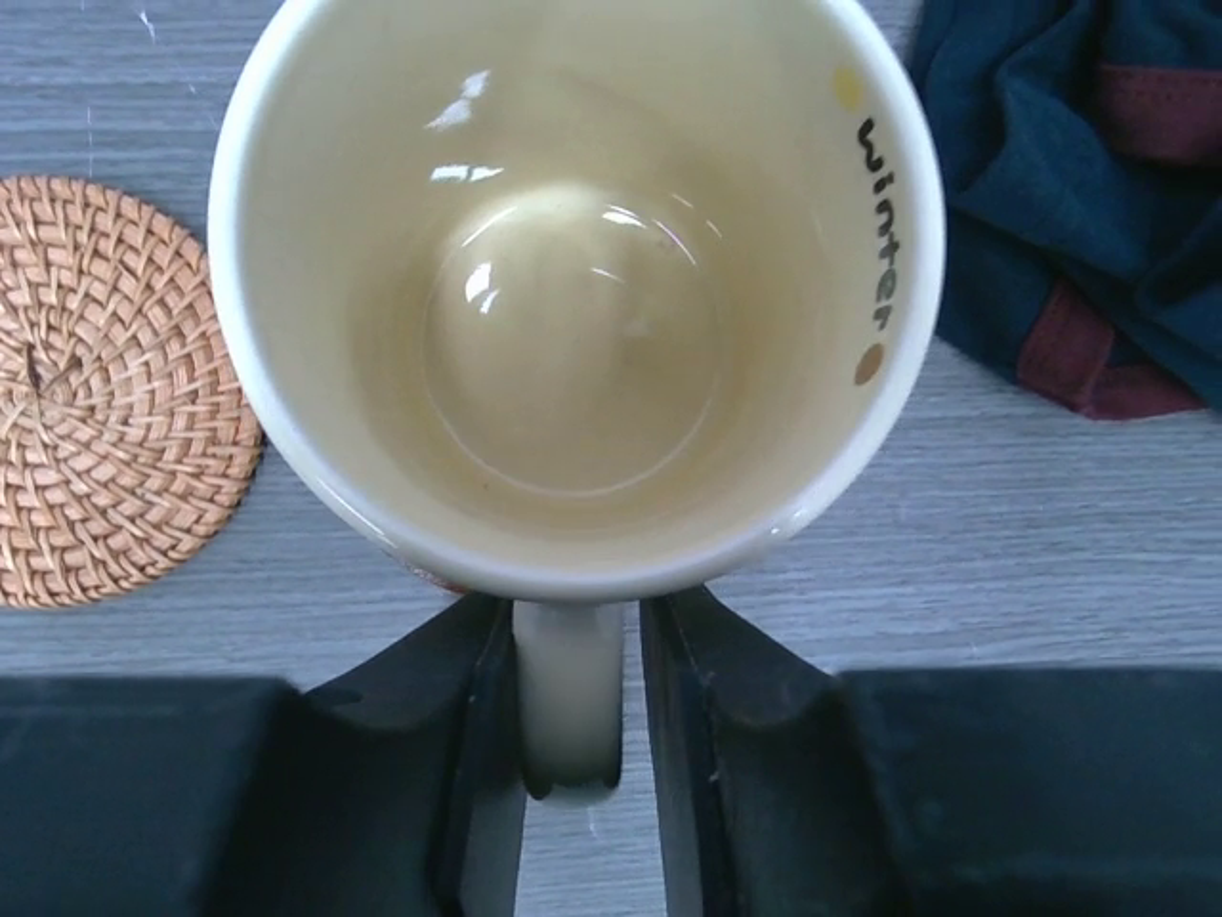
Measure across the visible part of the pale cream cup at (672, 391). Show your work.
True span ≈ 6.9 cm
Edges: (247, 391), (909, 391)
Span in pixels = 909 − 247 = 662 px
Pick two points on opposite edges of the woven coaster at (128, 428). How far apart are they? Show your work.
True span ≈ 9.2 cm
Edges: (130, 197), (130, 589)
Span in pixels = 589 − 197 = 392 px
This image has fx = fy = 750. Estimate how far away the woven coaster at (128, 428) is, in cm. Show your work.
Distance = focal length × true span ÷ span in pixels = 750 × 9.2 ÷ 392 = 17.6 cm
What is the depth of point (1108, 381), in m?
0.19
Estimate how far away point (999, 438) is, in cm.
19.7
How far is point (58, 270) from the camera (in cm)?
17.3
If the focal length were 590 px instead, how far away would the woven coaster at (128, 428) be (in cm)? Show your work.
Distance = focal length × true span ÷ span in pixels = 590 × 9.2 ÷ 392 = 13.8 cm
